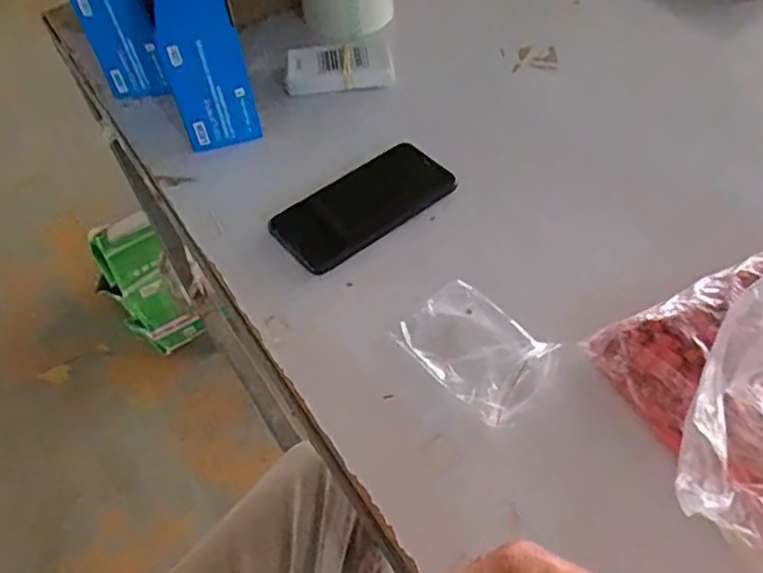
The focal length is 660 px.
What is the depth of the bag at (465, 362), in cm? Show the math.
Edge pixels: (425, 302), (533, 394)
Physical size parallel to the image plane ~ 10.0 cm
Size in the image = sqrt((533 - 425)**2 + (394 - 302)**2) = 142 px
Distance = focal length * physical size / size in the image = 660 * 10.0 / 142 = 46.5 cm
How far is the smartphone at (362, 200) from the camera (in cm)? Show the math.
Edge pixels: (289, 251), (433, 160)
Physical size parallel to the image plane ~ 15.0 cm
Size in the image = sqrt((433 - 289)**2 + (251 - 160)**2) = 170 px
Distance = focal length * physical size / size in the image = 660 * 15.0 / 170 = 58.2 cm
